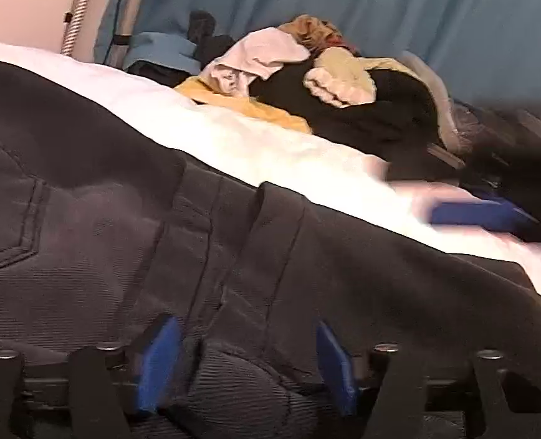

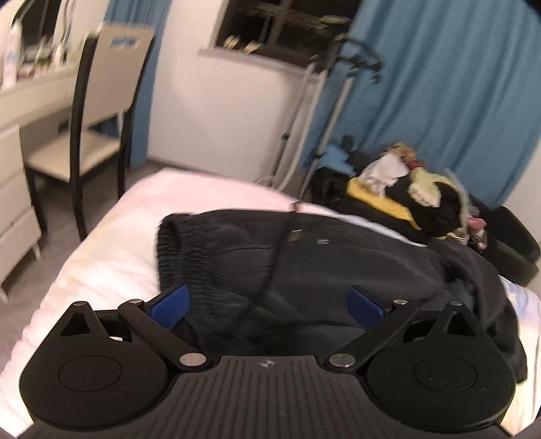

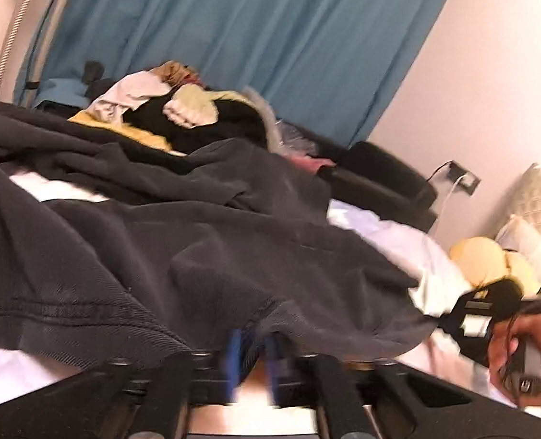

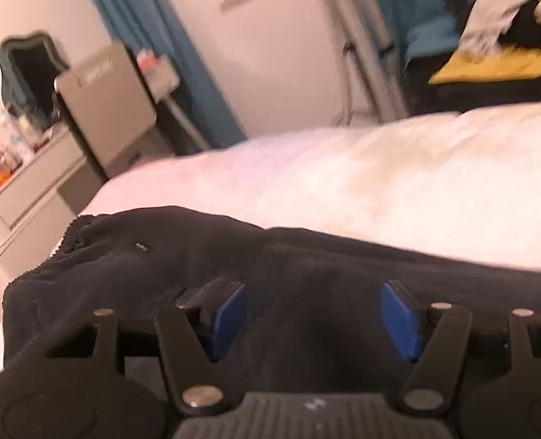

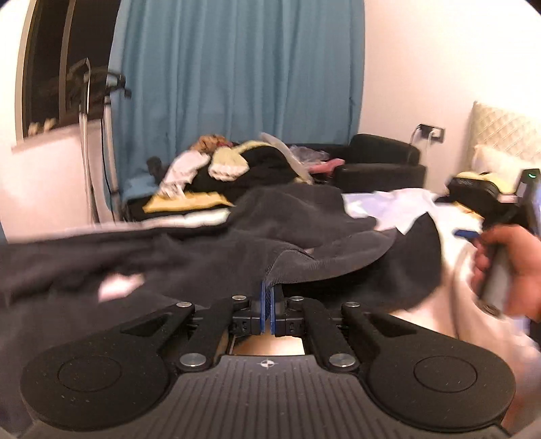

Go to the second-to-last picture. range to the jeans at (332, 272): 236 mm
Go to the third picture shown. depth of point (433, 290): 616 mm
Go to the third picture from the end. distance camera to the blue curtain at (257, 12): 1373 mm
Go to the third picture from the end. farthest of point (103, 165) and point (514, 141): Point (514, 141)
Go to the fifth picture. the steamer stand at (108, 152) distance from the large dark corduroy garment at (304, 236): 948 mm
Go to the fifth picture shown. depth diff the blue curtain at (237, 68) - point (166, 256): 928 mm
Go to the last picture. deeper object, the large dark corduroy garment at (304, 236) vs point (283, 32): Point (283, 32)
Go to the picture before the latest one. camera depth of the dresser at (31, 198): 1139 mm
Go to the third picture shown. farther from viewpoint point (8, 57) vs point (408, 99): Point (408, 99)
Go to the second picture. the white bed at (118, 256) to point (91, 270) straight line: 38 mm
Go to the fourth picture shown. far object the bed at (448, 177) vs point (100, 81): Point (100, 81)
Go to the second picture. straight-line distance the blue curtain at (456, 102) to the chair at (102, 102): 1738 mm
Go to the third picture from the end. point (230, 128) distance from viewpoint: 1105 mm
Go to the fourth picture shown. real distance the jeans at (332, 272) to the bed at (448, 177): 145 mm
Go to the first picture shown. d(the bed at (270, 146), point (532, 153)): 284 mm
